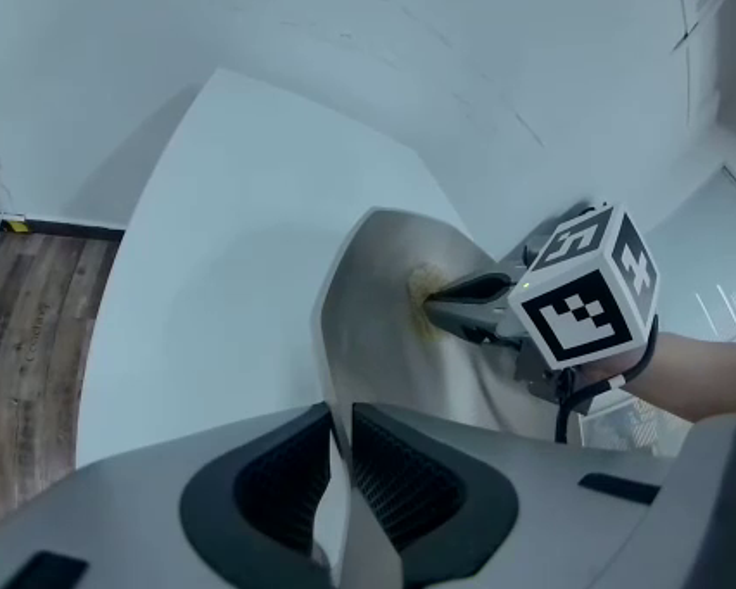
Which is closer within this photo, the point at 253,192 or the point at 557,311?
the point at 557,311

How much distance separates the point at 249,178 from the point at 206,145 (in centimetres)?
7.6

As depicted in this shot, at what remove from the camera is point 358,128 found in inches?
24.23

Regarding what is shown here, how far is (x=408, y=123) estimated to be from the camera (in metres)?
0.779

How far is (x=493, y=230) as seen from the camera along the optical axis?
1560mm

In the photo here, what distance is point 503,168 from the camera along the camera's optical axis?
1.104 meters

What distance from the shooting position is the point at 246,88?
1.347 ft

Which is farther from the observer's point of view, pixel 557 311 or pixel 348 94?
pixel 348 94

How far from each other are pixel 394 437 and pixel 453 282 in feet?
0.728

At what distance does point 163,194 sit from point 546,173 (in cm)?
166.7

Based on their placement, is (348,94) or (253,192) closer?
(253,192)

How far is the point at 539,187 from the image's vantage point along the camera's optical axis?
131.9cm

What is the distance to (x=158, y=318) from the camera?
14.3 centimetres

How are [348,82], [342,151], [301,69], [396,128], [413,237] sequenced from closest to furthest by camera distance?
[413,237] < [342,151] < [301,69] < [348,82] < [396,128]

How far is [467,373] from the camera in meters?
0.277

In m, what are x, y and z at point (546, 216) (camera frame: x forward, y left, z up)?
(1.627, -1.265, 0.529)

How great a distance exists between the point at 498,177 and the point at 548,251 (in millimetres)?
1237

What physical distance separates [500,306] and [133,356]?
267 millimetres

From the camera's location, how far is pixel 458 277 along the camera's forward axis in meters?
0.296

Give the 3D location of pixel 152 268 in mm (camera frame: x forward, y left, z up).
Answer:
(155, 158, 18)

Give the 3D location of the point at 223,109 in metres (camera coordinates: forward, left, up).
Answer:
(0.321, 0.225, 0.296)

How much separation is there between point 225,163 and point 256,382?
10.02 inches

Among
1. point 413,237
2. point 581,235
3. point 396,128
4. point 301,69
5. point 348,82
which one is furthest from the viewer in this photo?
point 396,128
